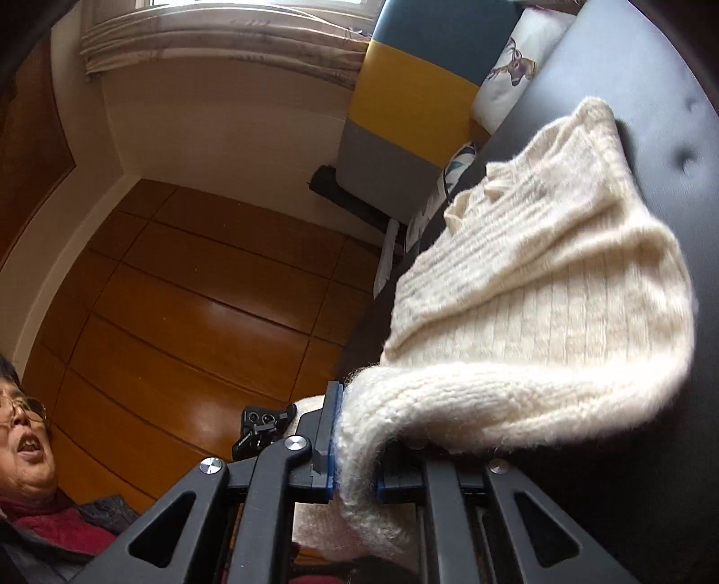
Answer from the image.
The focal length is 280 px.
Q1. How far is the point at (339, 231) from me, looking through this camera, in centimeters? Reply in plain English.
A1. Measured from the camera, the point at (339, 231) is 183.8 cm away.

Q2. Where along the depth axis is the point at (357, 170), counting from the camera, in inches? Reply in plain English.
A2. In camera coordinates, the point at (357, 170) has a depth of 45.0 in.

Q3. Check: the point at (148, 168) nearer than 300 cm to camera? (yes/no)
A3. yes

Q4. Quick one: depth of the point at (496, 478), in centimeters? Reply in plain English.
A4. The camera sees the point at (496, 478) at a depth of 6.1 cm.

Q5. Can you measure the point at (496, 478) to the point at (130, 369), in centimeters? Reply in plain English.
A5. The point at (496, 478) and the point at (130, 369) sit about 171.7 cm from each other.

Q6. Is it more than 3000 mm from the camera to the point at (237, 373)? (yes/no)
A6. no

